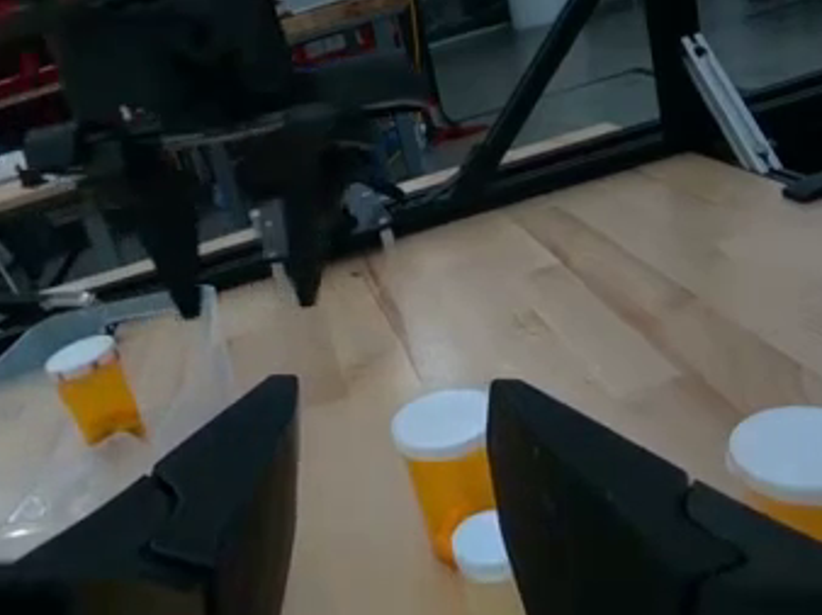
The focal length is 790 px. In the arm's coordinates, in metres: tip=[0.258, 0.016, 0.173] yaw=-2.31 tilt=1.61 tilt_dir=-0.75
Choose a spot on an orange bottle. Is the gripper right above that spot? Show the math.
Orange bottle: pixel (451, 475)
Going straight down, the gripper lands: below the image
Offset right in the image ≈ 0.000 m
Offset up in the image ≈ 0.181 m
Image right, in the arm's axes = (cos(yaw), sin(yaw)) = (cos(-2.31), sin(-2.31)) = (-0.674, -0.739)
Image up, in the arm's axes = (-sin(yaw), cos(yaw)) = (0.739, -0.674)
Move = offset right · image right + offset up · image up = 0.000 · (-0.674, -0.739) + 0.181 · (0.739, -0.674) = (0.134, -0.122) m
Target = tip + move = (0.258, 0.016) + (0.134, -0.122) = (0.392, -0.106) m
Distance to move = √(0.134² + (-0.122)²) = 0.181 m
Lined up (within 0.02 m)? 0.181 ≥ 0.02, so no
